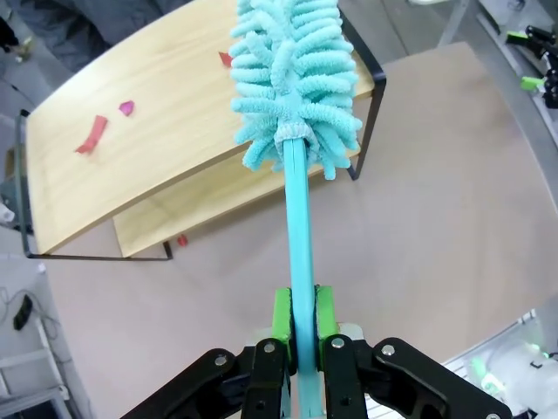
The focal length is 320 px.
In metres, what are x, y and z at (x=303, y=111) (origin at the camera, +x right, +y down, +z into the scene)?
(0.009, -0.043, 0.126)

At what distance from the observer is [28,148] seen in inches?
12.29

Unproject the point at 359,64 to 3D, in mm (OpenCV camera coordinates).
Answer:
(68, -133, 252)

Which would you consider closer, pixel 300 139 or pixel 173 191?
pixel 300 139

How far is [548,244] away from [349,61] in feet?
2.178

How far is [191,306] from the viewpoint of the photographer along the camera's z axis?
600mm

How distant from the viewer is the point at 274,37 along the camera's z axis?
0.416 ft

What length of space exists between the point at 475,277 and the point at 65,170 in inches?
26.54

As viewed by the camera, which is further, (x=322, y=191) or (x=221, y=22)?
(x=322, y=191)

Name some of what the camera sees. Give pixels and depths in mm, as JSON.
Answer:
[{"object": "top board", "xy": [149, 131], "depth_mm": 278}]

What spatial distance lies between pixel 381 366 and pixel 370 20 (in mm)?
1843

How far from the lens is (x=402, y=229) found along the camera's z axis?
0.557 metres

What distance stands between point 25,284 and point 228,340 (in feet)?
6.954

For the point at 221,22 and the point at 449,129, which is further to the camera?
the point at 449,129

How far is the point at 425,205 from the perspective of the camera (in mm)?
556

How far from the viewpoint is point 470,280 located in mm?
523

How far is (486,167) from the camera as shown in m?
0.543

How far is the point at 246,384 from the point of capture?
97mm
